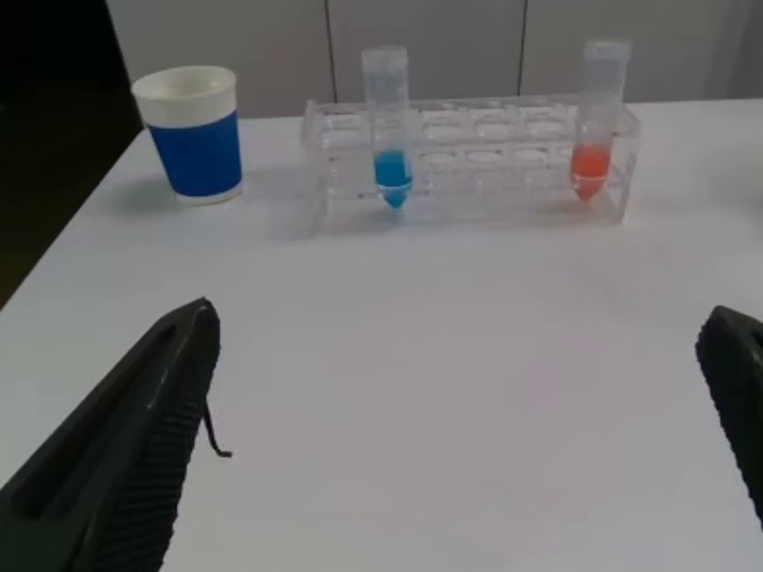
the blue paper cup longest visible dimension:
11 cm
width of the blue paper cup:
6 cm
